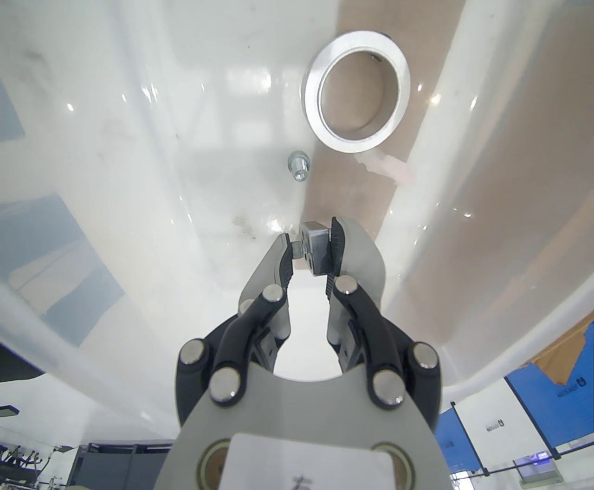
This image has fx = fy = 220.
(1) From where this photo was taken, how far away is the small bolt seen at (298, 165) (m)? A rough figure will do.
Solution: Roughly 0.13 m.
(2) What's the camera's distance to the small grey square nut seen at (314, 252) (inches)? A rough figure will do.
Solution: Maybe 5 in.
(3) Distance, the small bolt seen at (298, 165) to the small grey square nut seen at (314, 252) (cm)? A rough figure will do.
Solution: That's roughly 5 cm.
